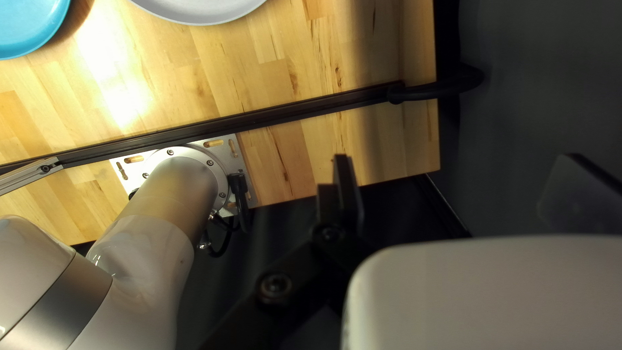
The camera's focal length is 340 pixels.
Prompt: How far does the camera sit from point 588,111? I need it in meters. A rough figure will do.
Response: The camera is 0.31 meters from point 588,111.

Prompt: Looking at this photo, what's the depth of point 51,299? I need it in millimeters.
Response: The depth is 234 millimeters.

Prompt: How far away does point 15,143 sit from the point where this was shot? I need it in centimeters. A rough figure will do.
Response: I'd say 48 centimeters.

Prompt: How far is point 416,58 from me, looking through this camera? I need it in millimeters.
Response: Close to 443 millimeters.

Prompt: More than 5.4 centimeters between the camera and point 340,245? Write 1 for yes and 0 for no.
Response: 1

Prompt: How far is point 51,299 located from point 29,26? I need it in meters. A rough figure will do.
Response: It comes to 0.35 meters.

